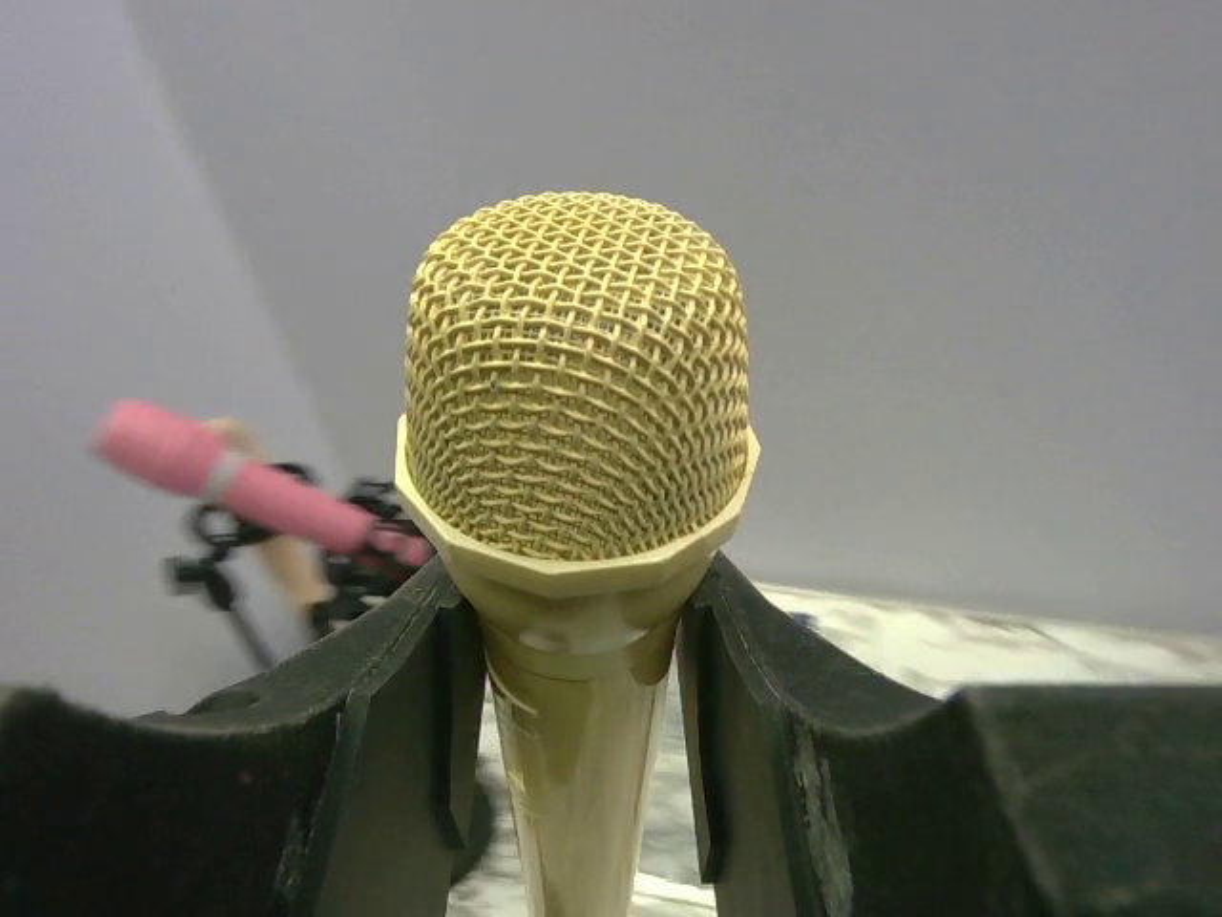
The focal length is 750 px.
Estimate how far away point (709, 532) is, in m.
0.088
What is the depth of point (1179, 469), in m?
0.606
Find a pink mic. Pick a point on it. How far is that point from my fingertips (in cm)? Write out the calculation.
Where the fingertips would meet: at (585, 562), depth ≈ 14.9 cm
Pink mic: at (155, 444), depth ≈ 41.8 cm
Ahead = object depth − fingertip depth = 41.8 − 14.9 = 26.9 cm
Right of the fingertips ≈ -25.3 cm
Down from the fingertips ≈ -3.0 cm
Distance = √(ahead² + right² + down²) = √(26.9² + (-25.3)² + (-3.0)²) = 37.0 cm
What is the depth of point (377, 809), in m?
0.078
